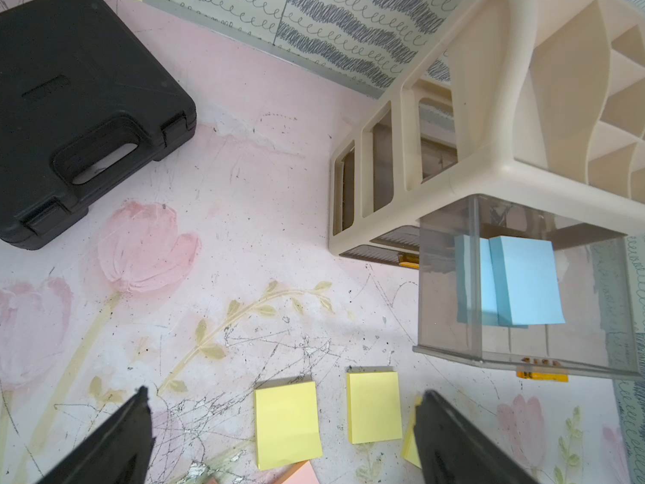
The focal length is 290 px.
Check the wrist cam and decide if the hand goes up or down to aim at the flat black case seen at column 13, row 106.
Up
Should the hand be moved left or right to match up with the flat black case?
Left
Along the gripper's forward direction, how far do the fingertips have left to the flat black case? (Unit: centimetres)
Approx. 23.8 centimetres
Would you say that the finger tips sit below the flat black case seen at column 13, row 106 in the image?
Yes
